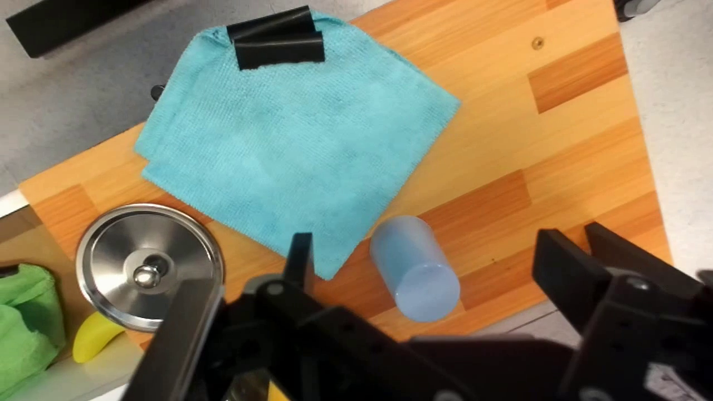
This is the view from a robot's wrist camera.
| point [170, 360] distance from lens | 3.3 in. |
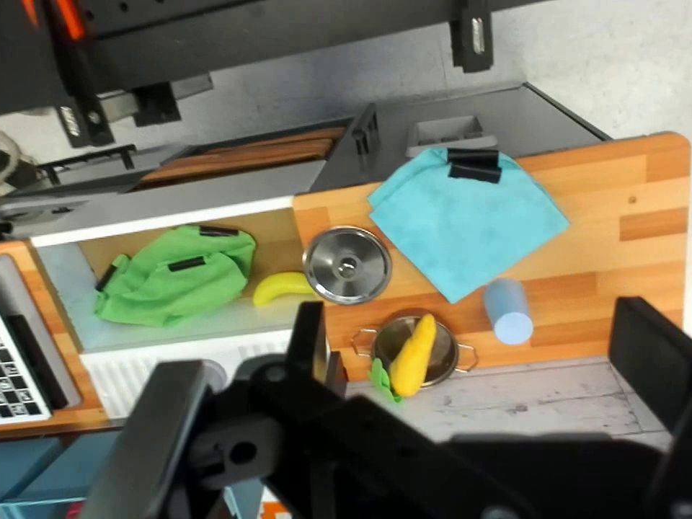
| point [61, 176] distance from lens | 46.8 in. |
